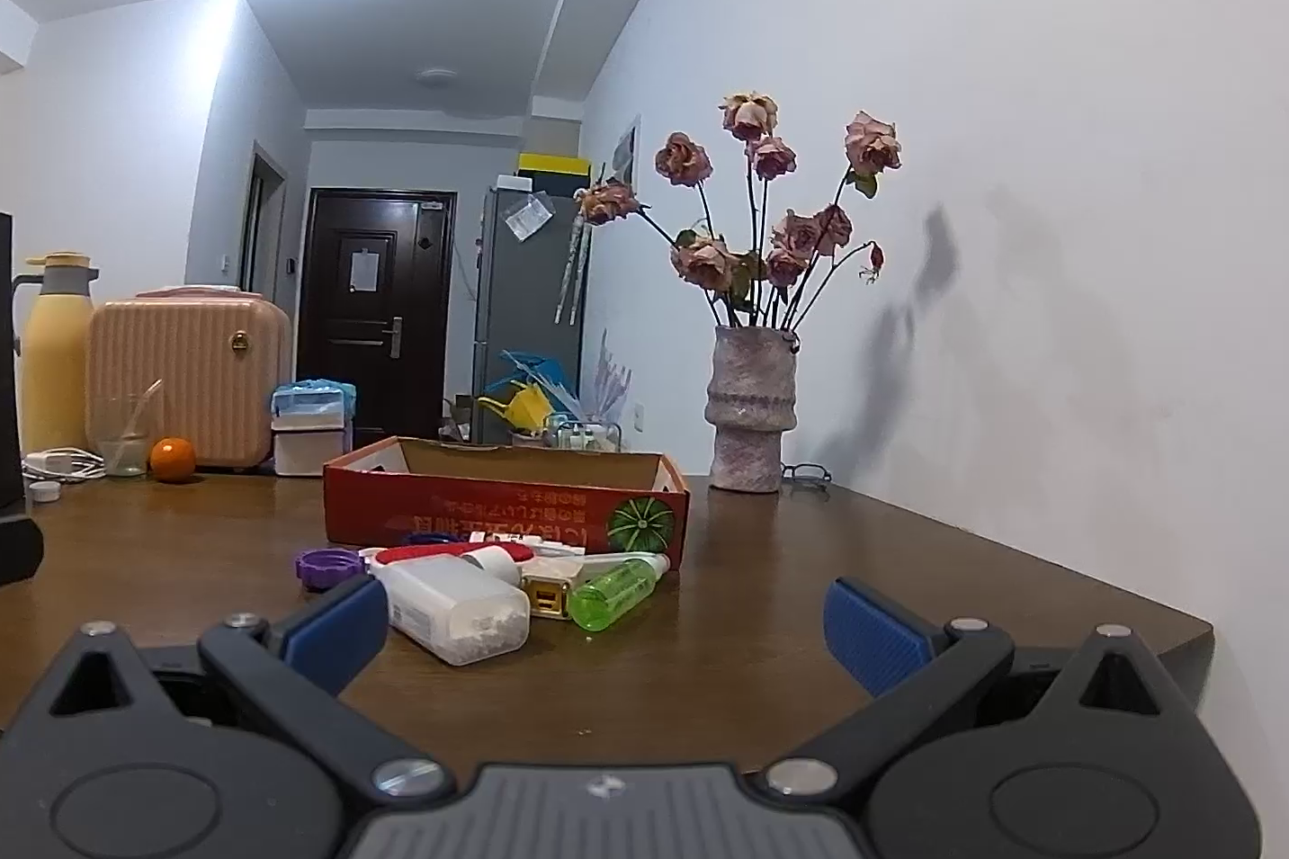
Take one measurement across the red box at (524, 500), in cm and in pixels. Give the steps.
True size ≈ 32.7 cm
Edges: (323, 487), (686, 512)
Apparent size = √((686 - 323)² + (512 - 487)²) = 364 px
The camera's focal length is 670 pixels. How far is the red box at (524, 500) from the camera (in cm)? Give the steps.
Depth = focal length × true size / apparent size = 670 × 32.7 / 364 = 60.2 cm
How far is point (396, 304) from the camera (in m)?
5.000
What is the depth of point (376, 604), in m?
0.116
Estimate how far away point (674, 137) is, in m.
0.826
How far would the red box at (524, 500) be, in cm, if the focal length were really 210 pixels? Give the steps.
Depth = focal length × true size / apparent size = 210 × 32.7 / 364 = 18.9 cm
